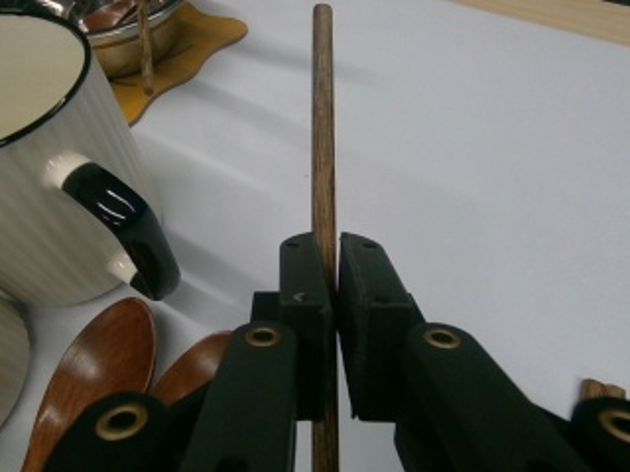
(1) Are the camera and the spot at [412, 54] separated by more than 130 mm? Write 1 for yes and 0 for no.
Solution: 1
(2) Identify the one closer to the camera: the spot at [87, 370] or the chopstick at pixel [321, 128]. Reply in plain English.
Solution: The chopstick at pixel [321, 128], I think.
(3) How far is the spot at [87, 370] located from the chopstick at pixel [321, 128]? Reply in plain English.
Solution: 135 mm
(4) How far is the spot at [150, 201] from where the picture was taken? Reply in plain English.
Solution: Somewhere near 198 mm.
